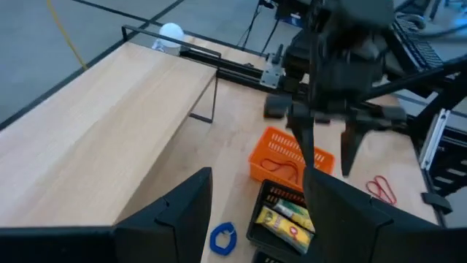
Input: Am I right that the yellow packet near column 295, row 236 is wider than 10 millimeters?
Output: Yes.
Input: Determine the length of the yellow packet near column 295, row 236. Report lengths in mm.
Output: Around 93 millimeters long.
